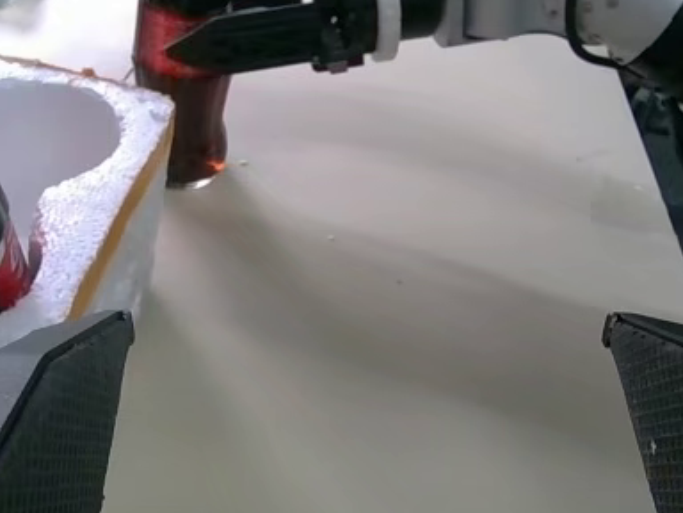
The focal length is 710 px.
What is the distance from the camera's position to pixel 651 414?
92mm

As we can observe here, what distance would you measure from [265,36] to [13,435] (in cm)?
30.1

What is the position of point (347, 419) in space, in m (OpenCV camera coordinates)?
(0.002, 0.073, 0.312)

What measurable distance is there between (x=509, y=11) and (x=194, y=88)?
0.540 ft

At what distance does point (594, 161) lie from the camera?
1.745ft

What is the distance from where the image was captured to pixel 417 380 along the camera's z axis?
337 millimetres

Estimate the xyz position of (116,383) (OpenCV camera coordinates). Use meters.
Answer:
(-0.031, 0.017, 0.094)

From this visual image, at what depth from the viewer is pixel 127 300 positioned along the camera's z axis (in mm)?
295

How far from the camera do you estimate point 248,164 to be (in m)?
0.440

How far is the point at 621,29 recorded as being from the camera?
1.167 ft

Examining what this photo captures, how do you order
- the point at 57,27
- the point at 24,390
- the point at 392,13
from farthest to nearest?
1. the point at 57,27
2. the point at 392,13
3. the point at 24,390

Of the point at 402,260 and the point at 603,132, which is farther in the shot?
the point at 603,132

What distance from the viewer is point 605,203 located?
1.604 ft

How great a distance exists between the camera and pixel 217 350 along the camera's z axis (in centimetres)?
32.6

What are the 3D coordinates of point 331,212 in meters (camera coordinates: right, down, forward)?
(-0.006, -0.026, 0.422)

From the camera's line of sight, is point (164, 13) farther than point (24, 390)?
Yes

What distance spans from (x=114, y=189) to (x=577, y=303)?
26.7 centimetres

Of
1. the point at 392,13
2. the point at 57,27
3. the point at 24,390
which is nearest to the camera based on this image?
the point at 24,390

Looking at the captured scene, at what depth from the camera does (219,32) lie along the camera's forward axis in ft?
1.109

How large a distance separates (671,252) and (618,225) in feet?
0.120

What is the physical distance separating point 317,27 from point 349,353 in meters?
0.157

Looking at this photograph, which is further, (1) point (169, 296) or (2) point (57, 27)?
(2) point (57, 27)

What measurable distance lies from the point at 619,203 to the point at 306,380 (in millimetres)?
282
